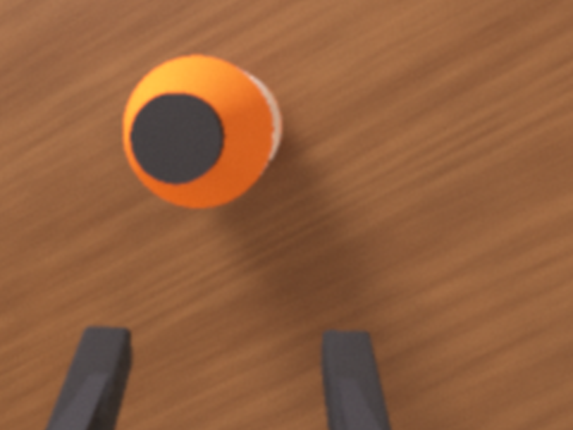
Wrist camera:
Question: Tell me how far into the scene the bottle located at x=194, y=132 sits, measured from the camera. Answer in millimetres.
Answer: 234

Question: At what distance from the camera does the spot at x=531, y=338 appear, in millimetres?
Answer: 410

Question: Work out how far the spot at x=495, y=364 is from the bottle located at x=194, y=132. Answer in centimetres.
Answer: 25.5

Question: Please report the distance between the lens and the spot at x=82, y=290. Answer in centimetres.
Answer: 41.3

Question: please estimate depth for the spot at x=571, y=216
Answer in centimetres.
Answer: 40.0

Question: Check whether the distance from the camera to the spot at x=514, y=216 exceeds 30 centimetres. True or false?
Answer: true

